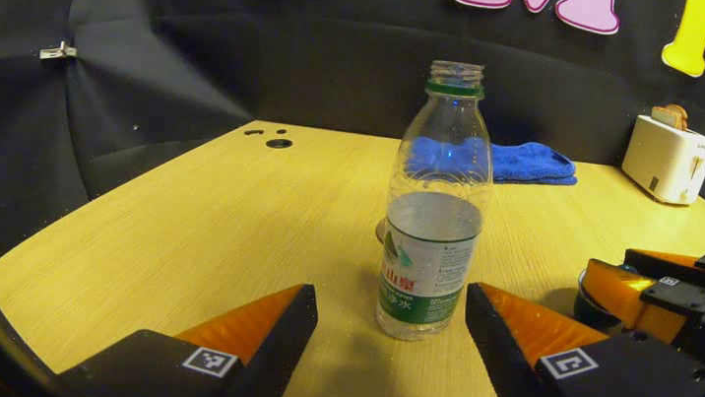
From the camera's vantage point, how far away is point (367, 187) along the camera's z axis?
0.440m

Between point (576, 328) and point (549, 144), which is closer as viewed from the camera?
point (576, 328)

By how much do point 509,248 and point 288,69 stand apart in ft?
1.690

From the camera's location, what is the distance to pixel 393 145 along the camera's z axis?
583mm

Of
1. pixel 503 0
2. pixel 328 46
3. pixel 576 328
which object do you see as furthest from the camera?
pixel 328 46

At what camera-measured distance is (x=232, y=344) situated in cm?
10.2

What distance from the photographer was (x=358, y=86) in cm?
55.3

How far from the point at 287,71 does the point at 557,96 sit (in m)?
0.537

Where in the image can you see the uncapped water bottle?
(435, 220)

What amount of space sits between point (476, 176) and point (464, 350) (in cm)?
16.4

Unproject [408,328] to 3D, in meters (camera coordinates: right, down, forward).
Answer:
(0.038, 0.112, 0.215)

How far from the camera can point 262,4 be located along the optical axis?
1.534 ft

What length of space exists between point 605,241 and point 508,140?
0.320 meters

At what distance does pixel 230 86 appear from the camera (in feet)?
1.956

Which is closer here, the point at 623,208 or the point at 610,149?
the point at 623,208

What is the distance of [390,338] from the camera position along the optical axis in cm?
22.8

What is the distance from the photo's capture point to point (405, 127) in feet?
1.940

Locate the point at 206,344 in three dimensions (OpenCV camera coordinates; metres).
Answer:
(-0.056, 0.065, 0.099)
